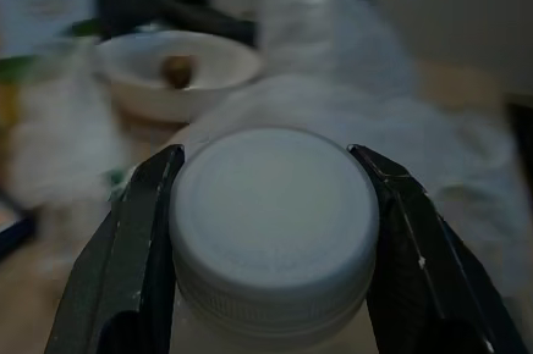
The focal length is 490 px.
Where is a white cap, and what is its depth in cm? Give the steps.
Location: (274, 221)
Edges: (275, 128), (275, 350)
Apparent size = 350 - 128 = 222 px
True size ≈ 4.0 cm
Depth = focal length · true size / apparent size = 490 · 4.0 / 222 = 8.8 cm
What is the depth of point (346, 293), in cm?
7.7
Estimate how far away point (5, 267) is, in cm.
29.1
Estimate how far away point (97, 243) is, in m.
0.07
